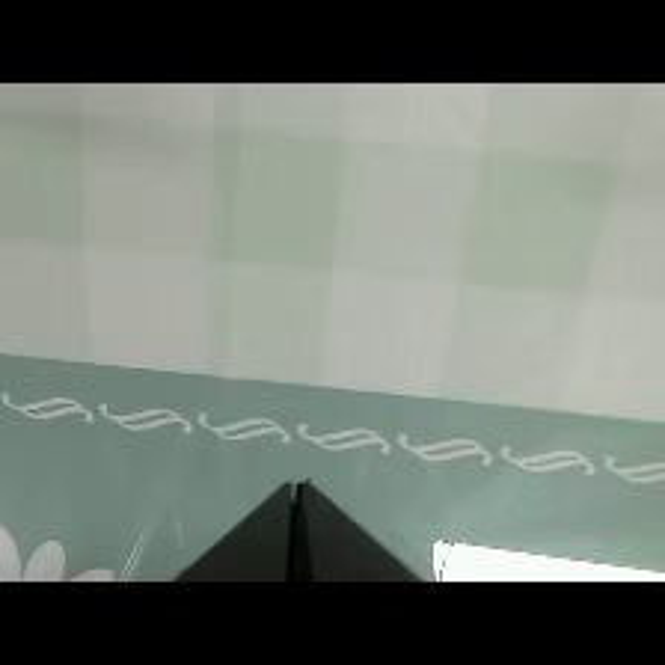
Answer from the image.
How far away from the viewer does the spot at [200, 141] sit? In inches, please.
8.3 inches
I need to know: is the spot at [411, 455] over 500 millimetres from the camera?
no
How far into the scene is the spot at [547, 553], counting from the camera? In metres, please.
0.264 metres
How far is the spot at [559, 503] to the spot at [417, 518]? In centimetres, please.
5.3 centimetres
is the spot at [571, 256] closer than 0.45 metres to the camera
yes
